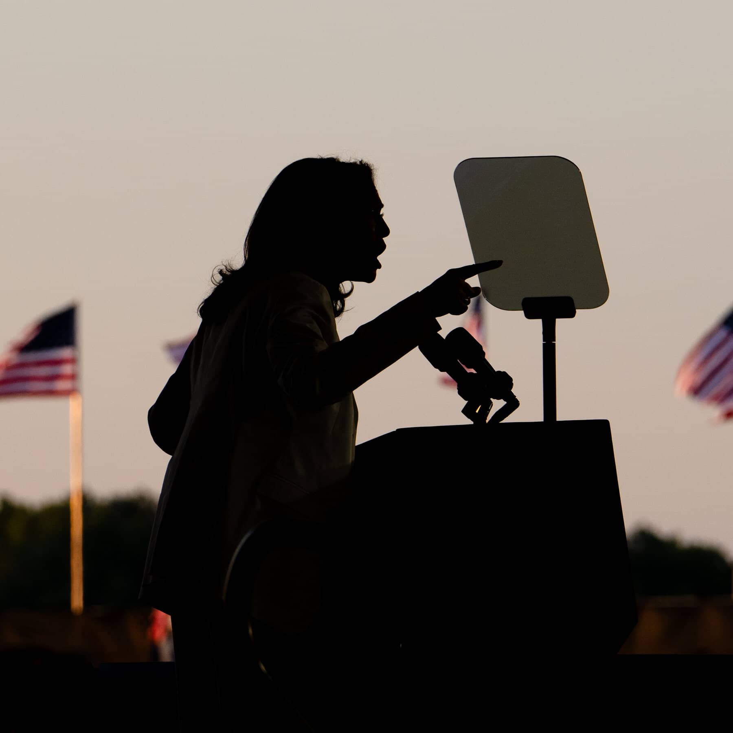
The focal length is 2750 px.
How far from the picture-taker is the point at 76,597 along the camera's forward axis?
69375 millimetres

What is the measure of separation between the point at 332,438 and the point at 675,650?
164 feet

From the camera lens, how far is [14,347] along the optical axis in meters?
46.7

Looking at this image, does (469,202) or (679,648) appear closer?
(469,202)

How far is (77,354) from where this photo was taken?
166ft

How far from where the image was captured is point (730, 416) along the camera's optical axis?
3587cm

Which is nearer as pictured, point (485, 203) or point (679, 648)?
point (485, 203)

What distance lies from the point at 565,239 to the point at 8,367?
38.6 meters

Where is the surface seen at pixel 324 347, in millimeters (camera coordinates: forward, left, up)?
(4781, 73, 33)

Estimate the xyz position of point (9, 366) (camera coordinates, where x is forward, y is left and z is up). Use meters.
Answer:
(44.53, 5.78, 0.00)

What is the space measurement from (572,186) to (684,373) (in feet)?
90.3

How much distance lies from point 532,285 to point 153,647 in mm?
52914

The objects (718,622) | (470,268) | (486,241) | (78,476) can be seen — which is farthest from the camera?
(78,476)

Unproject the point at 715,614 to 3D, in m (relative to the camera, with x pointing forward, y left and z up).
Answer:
(53.69, -6.81, -4.84)

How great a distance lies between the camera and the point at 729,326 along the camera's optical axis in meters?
34.8

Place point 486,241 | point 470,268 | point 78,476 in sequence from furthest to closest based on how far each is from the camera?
point 78,476 → point 486,241 → point 470,268

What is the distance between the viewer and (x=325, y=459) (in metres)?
4.75

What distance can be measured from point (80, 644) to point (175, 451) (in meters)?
56.5

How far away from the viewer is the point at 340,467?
4.78 m

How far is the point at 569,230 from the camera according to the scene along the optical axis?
626 centimetres

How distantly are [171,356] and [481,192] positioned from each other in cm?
3993

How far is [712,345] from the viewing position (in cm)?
3491

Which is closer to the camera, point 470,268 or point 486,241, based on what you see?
point 470,268
